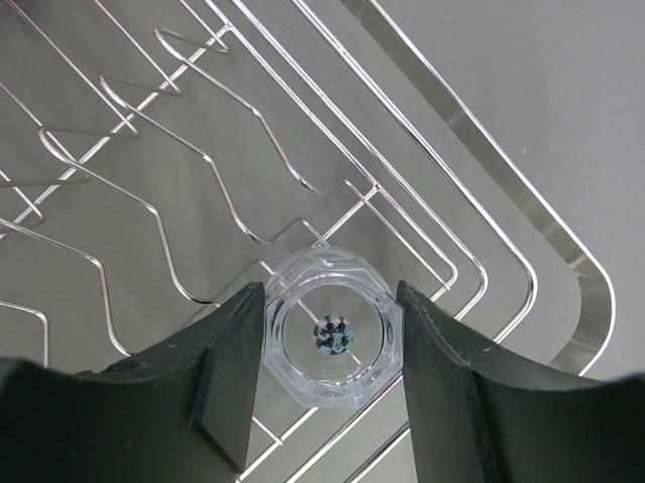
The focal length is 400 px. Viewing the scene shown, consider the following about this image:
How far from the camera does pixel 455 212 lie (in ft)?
0.744

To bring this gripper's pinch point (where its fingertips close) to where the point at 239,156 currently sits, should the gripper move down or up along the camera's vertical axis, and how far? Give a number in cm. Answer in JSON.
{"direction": "up", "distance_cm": 6.5}

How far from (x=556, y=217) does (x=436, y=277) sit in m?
0.081

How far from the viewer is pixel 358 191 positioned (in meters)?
0.219

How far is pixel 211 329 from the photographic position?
0.098 m

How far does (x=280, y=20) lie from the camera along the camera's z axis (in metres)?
0.214

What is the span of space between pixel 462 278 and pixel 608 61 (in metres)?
0.155

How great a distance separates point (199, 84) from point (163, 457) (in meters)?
0.188

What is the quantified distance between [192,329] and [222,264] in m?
0.115

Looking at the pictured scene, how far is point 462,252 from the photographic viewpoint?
0.228 meters

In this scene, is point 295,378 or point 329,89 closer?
point 295,378

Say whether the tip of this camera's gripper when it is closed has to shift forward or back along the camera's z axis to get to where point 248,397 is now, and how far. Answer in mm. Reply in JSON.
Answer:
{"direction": "back", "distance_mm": 31}

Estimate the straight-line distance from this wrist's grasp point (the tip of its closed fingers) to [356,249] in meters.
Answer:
0.072

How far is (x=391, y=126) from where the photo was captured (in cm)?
22.2

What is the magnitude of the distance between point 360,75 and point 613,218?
174mm

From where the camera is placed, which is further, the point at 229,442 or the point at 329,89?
the point at 329,89

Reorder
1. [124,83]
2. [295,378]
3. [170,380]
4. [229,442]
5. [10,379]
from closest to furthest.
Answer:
[10,379]
[170,380]
[229,442]
[295,378]
[124,83]

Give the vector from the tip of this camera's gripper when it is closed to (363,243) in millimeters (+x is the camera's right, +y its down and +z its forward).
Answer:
(19, -19, 70)

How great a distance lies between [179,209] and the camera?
0.679 ft

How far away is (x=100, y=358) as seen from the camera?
0.205 m

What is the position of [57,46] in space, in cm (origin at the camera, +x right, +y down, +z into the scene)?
(-13.6, -9.9, 19.6)

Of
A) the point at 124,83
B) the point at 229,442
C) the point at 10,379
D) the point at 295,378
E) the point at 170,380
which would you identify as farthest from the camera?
the point at 124,83

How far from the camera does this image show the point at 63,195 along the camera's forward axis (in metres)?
0.200

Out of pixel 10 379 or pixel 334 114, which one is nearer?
pixel 10 379

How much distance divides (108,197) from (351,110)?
0.452ft

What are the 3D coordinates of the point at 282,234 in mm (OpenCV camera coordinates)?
(-24, -4, 213)

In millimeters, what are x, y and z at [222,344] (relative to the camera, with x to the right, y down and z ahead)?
(-24, 24, 90)
